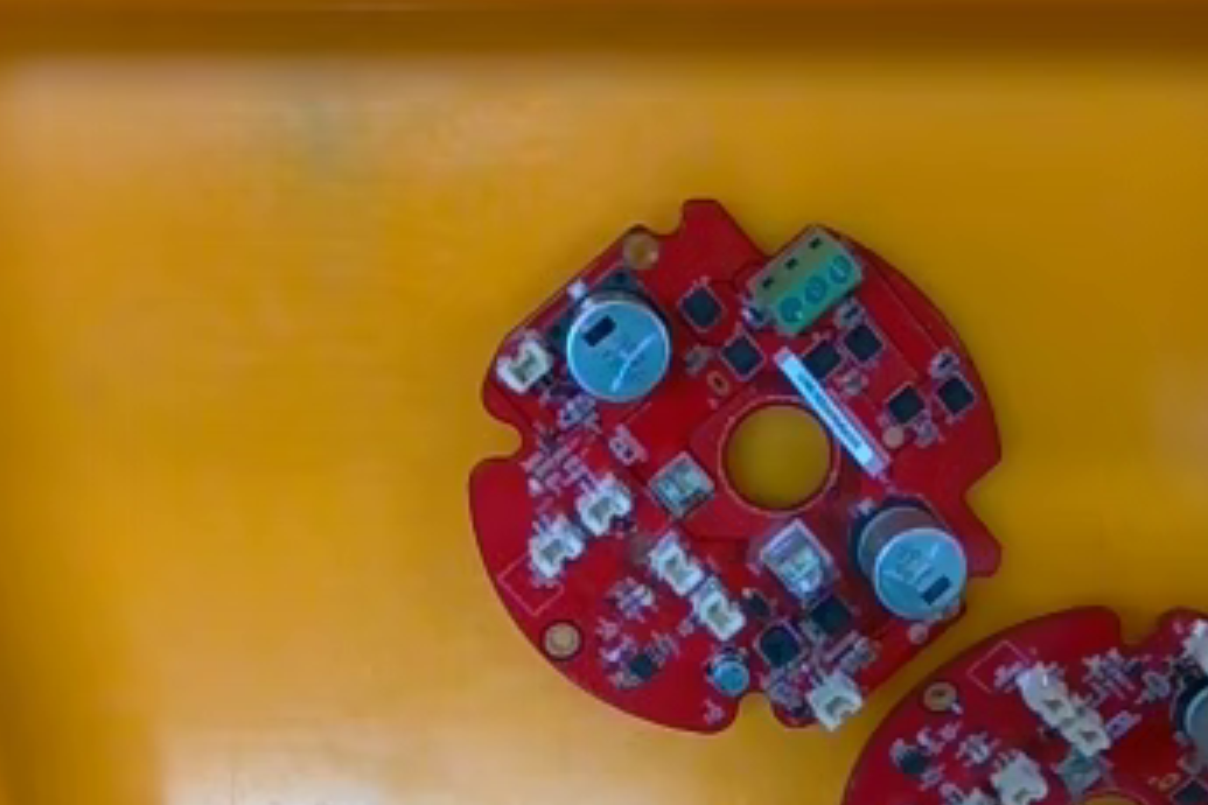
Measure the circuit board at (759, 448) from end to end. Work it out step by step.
Physical size ≈ 9.1 cm
Edge pixels: (544, 651), (922, 296)
Size in pixels = sqrt((922 - 544)^2 + (651 - 296)^2) = 519 px
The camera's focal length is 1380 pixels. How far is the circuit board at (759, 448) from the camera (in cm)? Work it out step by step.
Distance = focal length * physical size / size in pixels = 1380 * 9.1 / 519 = 24.2 cm
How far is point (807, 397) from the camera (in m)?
0.238
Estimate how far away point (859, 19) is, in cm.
21.9
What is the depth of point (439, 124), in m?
0.224
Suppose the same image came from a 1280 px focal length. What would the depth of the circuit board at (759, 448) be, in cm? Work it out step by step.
Distance = focal length * physical size / size in pixels = 1280 * 9.1 / 519 = 22.4 cm
